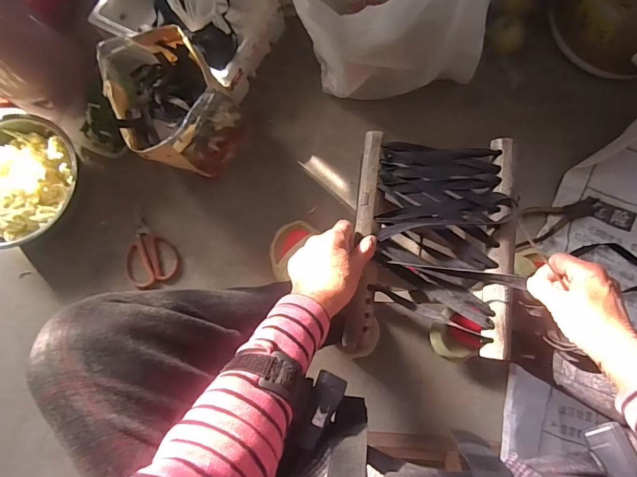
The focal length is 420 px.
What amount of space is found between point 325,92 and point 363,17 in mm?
257

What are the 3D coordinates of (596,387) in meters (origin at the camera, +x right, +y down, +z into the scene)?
(0.314, 0.168, 0.450)

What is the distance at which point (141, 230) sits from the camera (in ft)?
2.648

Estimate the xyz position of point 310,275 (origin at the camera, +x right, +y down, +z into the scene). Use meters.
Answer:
(-0.008, 0.041, 0.463)

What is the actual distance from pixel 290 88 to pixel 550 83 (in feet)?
1.665

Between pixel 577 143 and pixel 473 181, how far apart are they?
0.393 meters

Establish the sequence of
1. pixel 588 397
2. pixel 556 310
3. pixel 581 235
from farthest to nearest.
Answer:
pixel 581 235
pixel 588 397
pixel 556 310

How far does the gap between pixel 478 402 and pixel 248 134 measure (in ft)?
2.127

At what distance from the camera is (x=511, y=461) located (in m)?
0.363

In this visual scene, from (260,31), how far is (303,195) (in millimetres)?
320

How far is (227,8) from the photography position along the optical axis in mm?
836

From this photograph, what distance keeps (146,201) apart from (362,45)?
0.482 meters

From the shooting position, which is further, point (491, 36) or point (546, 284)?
point (491, 36)

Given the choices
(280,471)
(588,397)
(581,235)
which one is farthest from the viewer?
(581,235)

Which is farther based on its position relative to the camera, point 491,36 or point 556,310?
point 491,36

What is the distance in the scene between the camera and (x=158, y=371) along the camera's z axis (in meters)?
0.373

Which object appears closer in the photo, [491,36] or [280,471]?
[280,471]

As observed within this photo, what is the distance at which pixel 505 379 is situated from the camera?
2.268 ft

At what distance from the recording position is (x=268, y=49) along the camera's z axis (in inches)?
33.02

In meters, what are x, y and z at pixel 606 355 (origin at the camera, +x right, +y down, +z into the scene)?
(0.258, 0.105, 0.357)

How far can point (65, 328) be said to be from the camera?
1.205ft

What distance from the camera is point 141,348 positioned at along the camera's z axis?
0.377m

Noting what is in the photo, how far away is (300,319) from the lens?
0.407m
